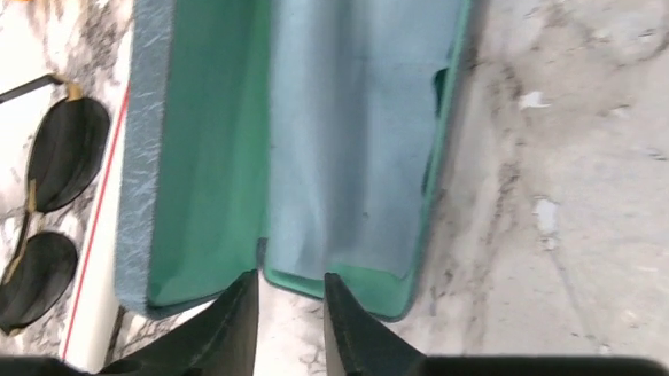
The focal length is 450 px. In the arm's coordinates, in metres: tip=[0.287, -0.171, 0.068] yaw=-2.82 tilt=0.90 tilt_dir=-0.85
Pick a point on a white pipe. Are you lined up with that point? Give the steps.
White pipe: at (94, 304)
Going straight down, the gripper lands at: (329, 269)
Offset right in the image ≈ -0.132 m
Offset up in the image ≈ -0.028 m
Image right, in the arm's axes = (cos(yaw), sin(yaw)) = (cos(-2.82), sin(-2.82)) = (-0.949, -0.316)
Image up, in the arm's axes = (-sin(yaw), cos(yaw)) = (0.316, -0.949)
Move = offset right · image right + offset up · image up = -0.132 · (-0.949, -0.316) + (-0.028) · (0.316, -0.949) = (0.116, 0.068) m
Goal = tip + move = (0.287, -0.171) + (0.116, 0.068) = (0.403, -0.103) m
Length of the move = √(0.116² + 0.068²) = 0.134 m
Lined up (within 0.02 m)? 0.134 ≥ 0.02, so no
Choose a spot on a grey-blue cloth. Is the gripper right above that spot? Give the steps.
Grey-blue cloth: at (365, 15)
Going straight down, the gripper lands at: (329, 269)
Offset right in the image ≈ 0.013 m
Offset up in the image ≈ 0.097 m
Image right, in the arm's axes = (cos(yaw), sin(yaw)) = (cos(-2.82), sin(-2.82)) = (-0.949, -0.316)
Image up, in the arm's axes = (-sin(yaw), cos(yaw)) = (0.316, -0.949)
Move = offset right · image right + offset up · image up = 0.013 · (-0.949, -0.316) + 0.097 · (0.316, -0.949) = (0.018, -0.096) m
Goal = tip + move = (0.287, -0.171) + (0.018, -0.096) = (0.305, -0.267) m
Length of the move = √(0.018² + (-0.096)²) = 0.098 m
Lined up (within 0.02 m)? 0.098 ≥ 0.02, so no
